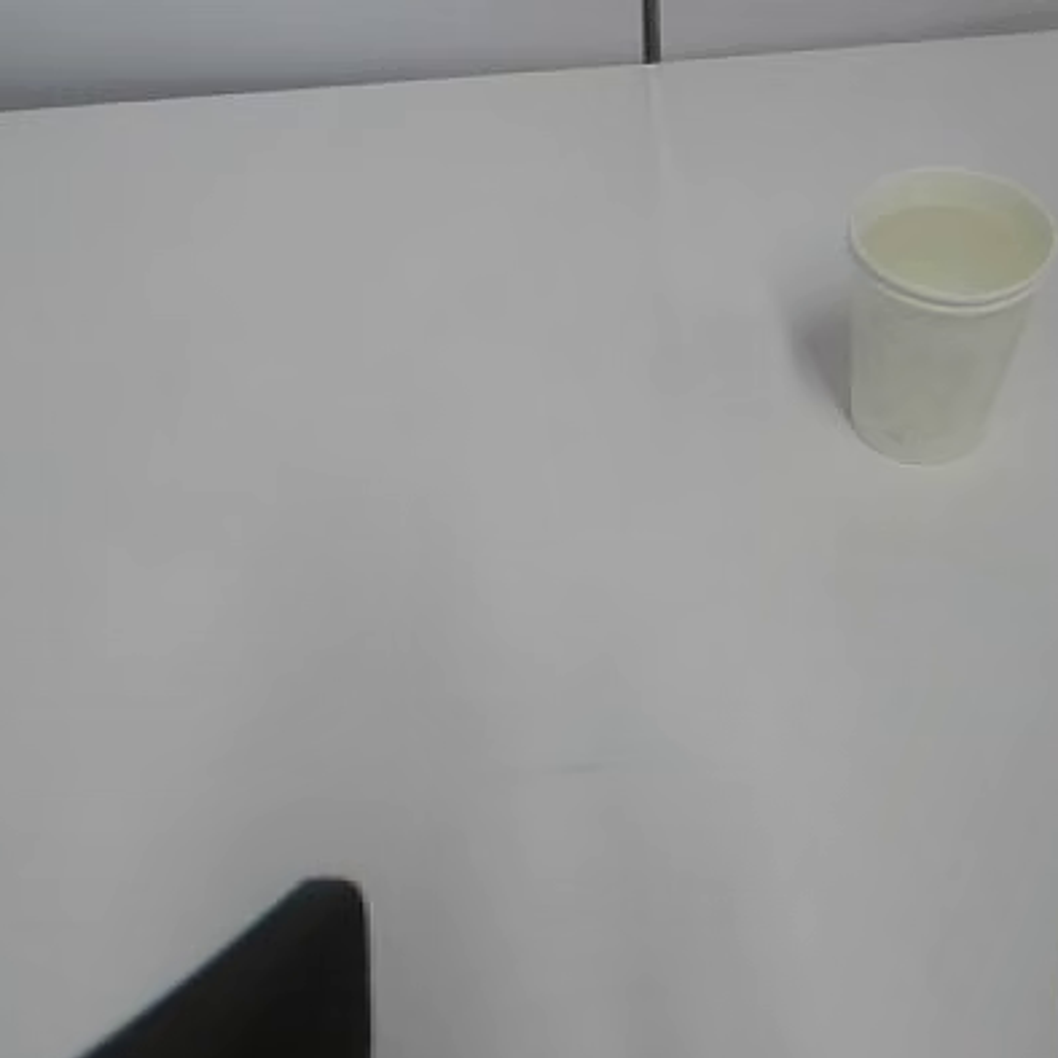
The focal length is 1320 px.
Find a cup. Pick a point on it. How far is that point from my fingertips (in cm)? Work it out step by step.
Where the fingertips would meet: pixel (731, 948), depth ≈ 12.0 cm
Cup: pixel (954, 248), depth ≈ 46.4 cm
Forward = object depth − fingertip depth = 46.4 − 12.0 = 34.4 cm
Right of the fingertips ≈ 8.5 cm
Down from the fingertips ≈ -15.5 cm
Straight-line distance = √(forward² + right² + down²) = √(34.4² + 8.5² + (-15.5)²) = 38.7 cm
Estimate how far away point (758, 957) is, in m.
0.366
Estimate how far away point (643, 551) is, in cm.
46.3
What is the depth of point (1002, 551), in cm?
46.4
